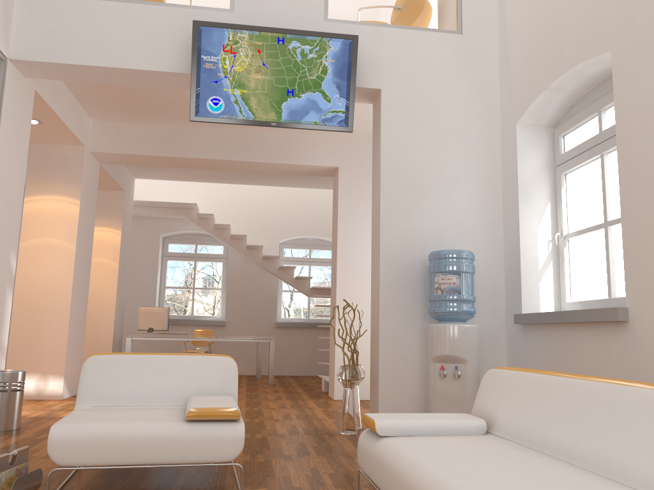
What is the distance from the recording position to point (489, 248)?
16.4ft

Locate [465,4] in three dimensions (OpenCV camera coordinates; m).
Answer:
(1.31, -2.27, 5.33)

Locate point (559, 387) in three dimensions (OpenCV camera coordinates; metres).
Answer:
(0.92, 0.57, 2.25)

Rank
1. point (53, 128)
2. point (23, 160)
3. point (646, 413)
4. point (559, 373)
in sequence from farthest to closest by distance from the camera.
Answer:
point (53, 128)
point (23, 160)
point (559, 373)
point (646, 413)

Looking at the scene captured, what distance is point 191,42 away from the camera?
468cm

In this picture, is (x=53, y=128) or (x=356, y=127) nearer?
(x=53, y=128)

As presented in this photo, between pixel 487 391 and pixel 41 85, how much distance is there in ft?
16.2

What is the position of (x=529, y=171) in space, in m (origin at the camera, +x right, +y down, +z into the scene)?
(1.73, -0.63, 4.83)

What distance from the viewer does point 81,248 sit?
6.91 meters

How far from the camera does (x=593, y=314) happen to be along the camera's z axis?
3.55 metres

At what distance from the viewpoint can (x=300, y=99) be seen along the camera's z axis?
484 centimetres

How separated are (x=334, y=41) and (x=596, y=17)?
204cm

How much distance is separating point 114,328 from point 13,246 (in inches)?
161

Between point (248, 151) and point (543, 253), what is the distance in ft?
13.3

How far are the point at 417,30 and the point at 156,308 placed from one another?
19.4 feet

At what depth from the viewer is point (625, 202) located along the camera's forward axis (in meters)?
3.39

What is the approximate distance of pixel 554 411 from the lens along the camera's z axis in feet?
7.28

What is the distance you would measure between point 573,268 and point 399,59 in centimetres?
239

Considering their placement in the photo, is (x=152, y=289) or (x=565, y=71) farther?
(x=152, y=289)

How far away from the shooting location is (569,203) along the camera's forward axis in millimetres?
4708

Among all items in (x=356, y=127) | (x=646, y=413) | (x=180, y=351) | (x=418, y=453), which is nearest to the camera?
(x=646, y=413)

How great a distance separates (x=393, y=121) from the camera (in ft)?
16.6
